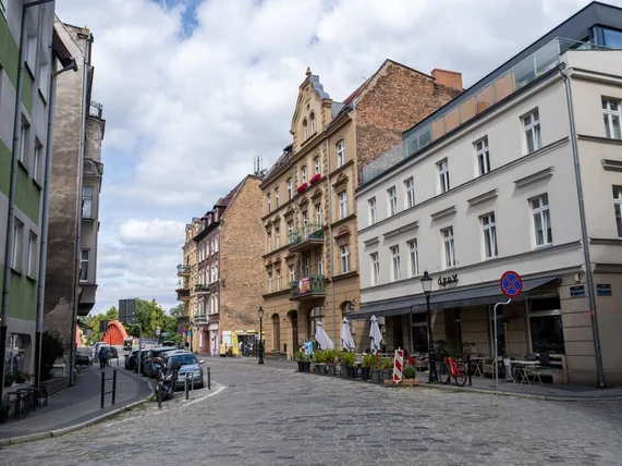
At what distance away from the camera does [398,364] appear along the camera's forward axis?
65.3ft

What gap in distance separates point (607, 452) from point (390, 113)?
97.9 ft

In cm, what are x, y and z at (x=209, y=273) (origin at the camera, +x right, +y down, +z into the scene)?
(-1127, 454, 6518)

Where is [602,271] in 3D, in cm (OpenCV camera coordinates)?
(893, 118, 1793)

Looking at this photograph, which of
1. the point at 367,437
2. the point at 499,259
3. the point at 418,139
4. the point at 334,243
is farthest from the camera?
the point at 334,243

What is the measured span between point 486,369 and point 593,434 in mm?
12137

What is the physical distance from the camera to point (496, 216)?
22.2 m

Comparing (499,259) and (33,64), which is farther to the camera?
(499,259)

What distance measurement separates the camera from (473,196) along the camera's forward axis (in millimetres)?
23662

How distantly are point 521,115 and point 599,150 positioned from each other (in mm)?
3234

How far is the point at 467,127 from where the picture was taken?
2413cm

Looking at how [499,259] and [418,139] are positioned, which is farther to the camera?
[418,139]

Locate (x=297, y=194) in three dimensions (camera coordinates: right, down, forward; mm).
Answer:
(-931, -2757, 41718)

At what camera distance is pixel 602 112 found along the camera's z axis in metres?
19.3

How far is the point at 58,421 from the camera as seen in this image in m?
13.5

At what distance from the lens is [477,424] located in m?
10.9

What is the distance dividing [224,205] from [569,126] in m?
50.0

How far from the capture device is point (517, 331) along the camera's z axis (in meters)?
20.9

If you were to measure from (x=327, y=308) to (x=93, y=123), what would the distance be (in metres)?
17.4

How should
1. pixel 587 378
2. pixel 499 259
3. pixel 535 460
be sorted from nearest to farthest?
1. pixel 535 460
2. pixel 587 378
3. pixel 499 259

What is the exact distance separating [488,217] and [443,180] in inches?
145

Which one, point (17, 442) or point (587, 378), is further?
point (587, 378)

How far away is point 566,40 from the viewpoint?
63.8 feet
